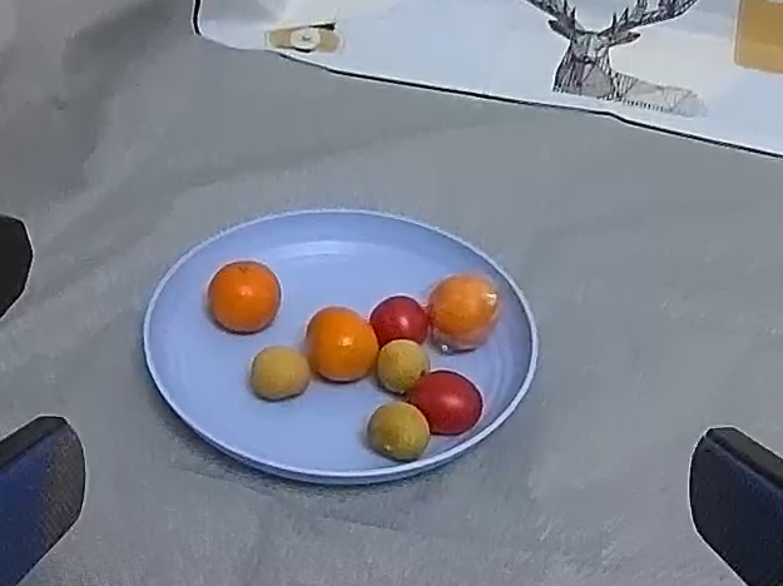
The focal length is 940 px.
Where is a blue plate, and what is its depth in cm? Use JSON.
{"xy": [351, 259], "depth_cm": 53.4}
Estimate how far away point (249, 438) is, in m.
0.43
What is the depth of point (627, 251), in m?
0.56
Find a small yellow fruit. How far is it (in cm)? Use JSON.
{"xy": [282, 373], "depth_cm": 44.2}
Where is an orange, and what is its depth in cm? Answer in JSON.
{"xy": [241, 288], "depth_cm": 47.9}
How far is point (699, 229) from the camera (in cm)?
57.9
